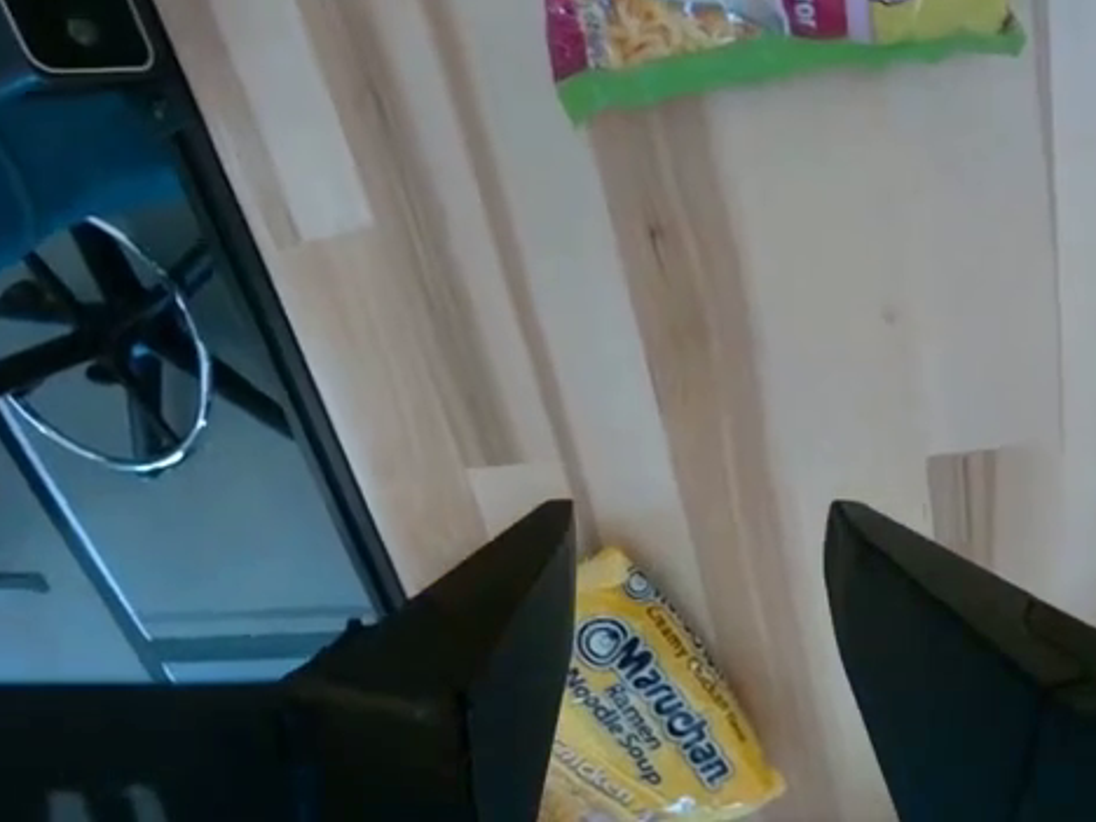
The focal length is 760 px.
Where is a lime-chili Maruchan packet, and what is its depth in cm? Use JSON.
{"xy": [654, 38], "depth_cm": 19.8}
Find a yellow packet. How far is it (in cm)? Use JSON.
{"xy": [659, 759], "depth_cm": 31.1}
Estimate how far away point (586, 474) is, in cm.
30.2
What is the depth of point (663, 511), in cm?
30.0
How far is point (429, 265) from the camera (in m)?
0.278
